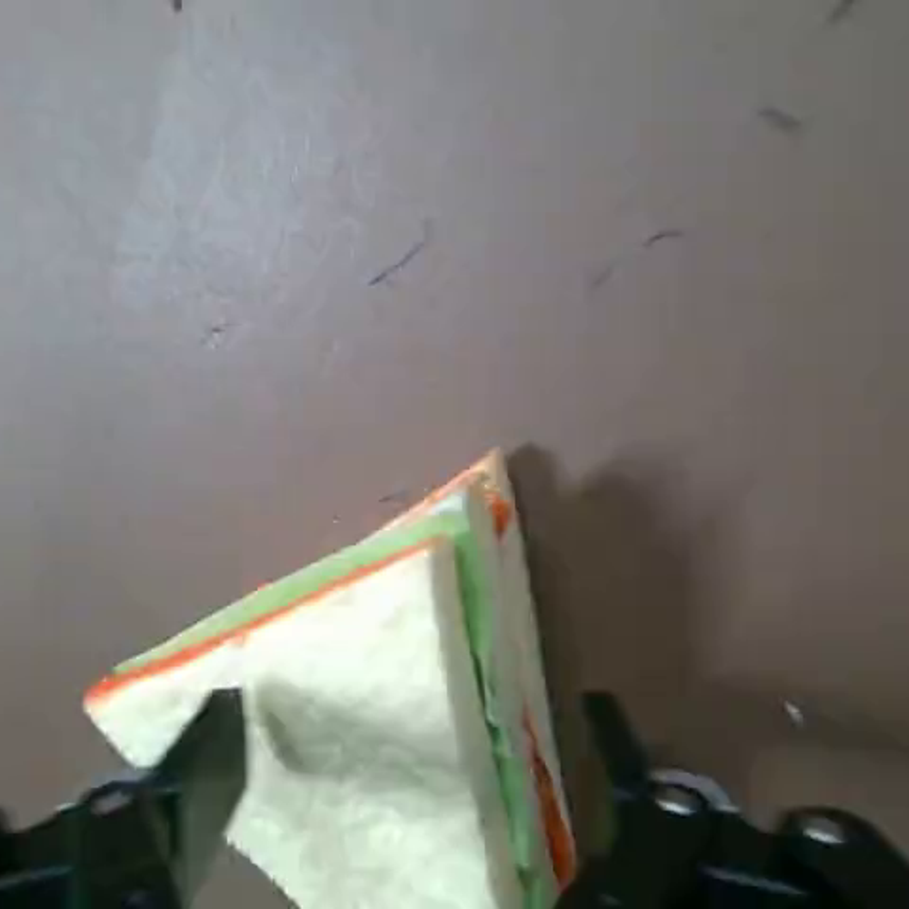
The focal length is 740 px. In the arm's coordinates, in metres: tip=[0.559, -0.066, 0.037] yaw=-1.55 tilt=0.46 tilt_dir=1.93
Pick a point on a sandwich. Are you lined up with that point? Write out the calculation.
Sandwich: at (358, 739)
Where the gripper would land: (416, 714)
Offset right in the image ≈ -0.003 m
Offset up in the image ≈ 0.005 m, ignoring height (the point only appears below the landing spot because of the viewpoint)
Image right, in the arm's axes = (cos(yaw), sin(yaw)) = (cos(-1.55), sin(-1.55)) = (0.021, -1.000)
Image up, in the arm's axes = (-sin(yaw), cos(yaw)) = (1.000, 0.021)
Move = offset right × image right + offset up × image up = -0.003 × (0.021, -1.000) + 0.005 × (1.000, 0.021) = (0.005, 0.003) m
Target = tip + move = (0.559, -0.066) + (0.005, 0.003) = (0.564, -0.063) m
Distance to move = √(0.005² + 0.003²) = 0.006 m
Lined up (within 0.02 m)? 0.006 < 0.02, so yes
